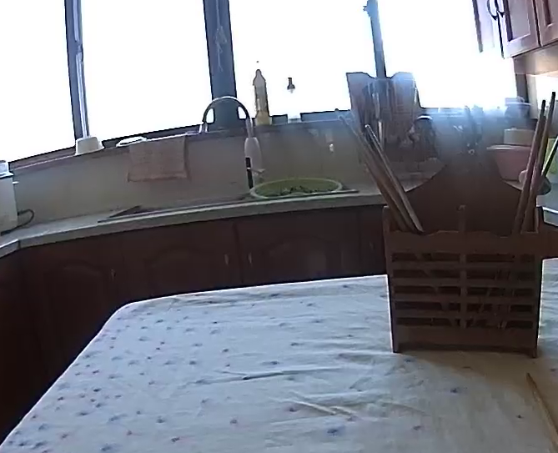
Input: What depth would a depth sensor at the camera report for the slatted wooden utensil holder at (464, 300)? Give it in centimeters.
Output: 45 cm
Input: What depth would a depth sensor at the camera report for the spot at pixel (404, 27)? Give it in centimeters.
Output: 214 cm
Input: What depth would a depth sensor at the camera report for the spot at pixel (100, 191)? Give it in centimeters.
Output: 205 cm
Input: What depth would a depth sensor at the camera report for the spot at pixel (88, 213)? Give it in centimeters.
Output: 205 cm
Input: What depth would a depth sensor at the camera report for the spot at pixel (324, 192)? Give it in centimeters.
Output: 160 cm
